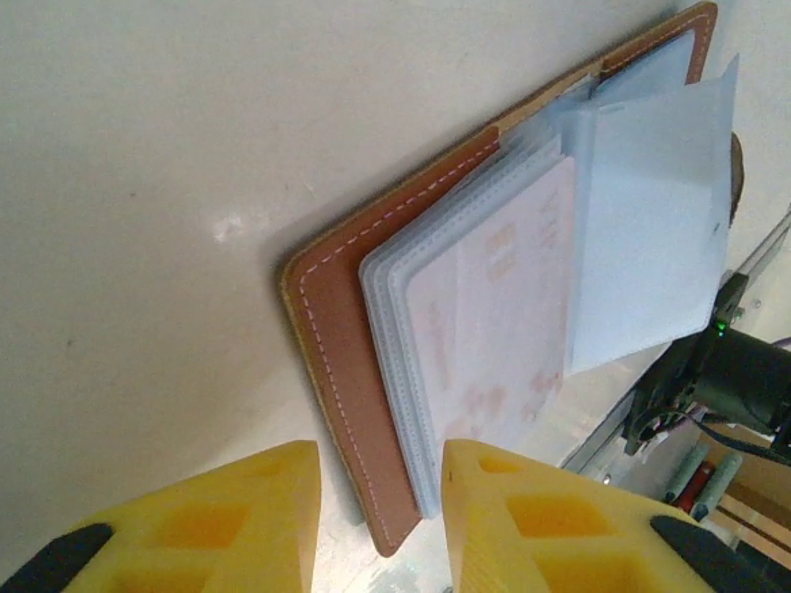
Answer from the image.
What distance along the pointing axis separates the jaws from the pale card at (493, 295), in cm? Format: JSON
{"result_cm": 3.5}

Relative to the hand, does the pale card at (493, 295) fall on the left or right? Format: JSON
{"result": "right"}

